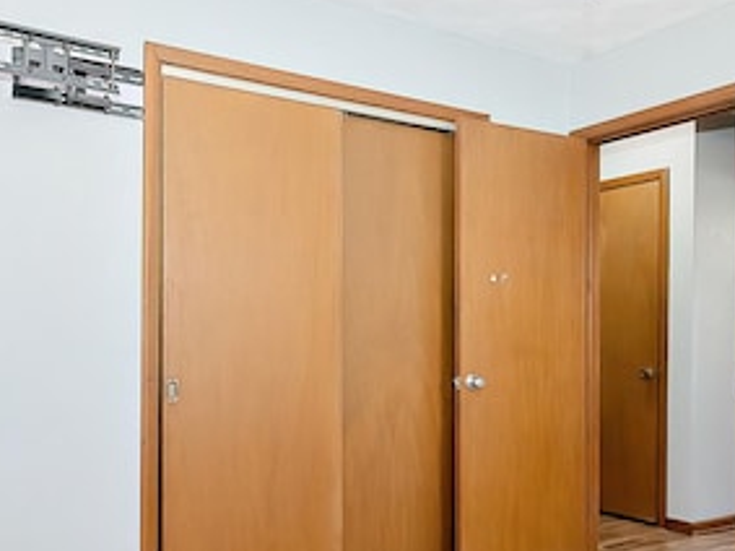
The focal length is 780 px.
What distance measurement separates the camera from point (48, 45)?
265cm

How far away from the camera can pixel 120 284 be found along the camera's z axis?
2729mm

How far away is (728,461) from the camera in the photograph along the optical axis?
4.87 meters

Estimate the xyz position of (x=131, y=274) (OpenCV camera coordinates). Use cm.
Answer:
(-84, 0, 275)

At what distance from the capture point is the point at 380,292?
350cm

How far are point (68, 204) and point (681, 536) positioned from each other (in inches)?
153

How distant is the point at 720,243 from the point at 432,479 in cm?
257

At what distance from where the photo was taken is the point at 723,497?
4.82 m

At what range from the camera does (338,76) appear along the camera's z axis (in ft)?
11.1

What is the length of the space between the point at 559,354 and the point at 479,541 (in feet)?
3.26

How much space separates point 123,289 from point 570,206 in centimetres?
226

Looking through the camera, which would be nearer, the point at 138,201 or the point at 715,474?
the point at 138,201

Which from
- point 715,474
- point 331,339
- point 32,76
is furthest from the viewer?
point 715,474

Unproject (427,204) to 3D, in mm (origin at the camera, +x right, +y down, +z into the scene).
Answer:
(262, -310, 3702)

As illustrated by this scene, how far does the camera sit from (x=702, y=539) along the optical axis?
14.8 ft

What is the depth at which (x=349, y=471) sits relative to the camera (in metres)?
3.30

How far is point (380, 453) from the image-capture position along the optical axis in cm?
342

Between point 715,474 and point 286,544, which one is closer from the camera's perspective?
point 286,544

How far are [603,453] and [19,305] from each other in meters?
3.98

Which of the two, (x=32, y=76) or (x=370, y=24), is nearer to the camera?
(x=32, y=76)

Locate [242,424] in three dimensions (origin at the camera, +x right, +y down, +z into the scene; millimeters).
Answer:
(-483, 578, 2932)

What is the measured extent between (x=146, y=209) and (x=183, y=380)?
629mm

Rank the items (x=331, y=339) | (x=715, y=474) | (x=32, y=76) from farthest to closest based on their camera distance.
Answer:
(x=715, y=474)
(x=331, y=339)
(x=32, y=76)
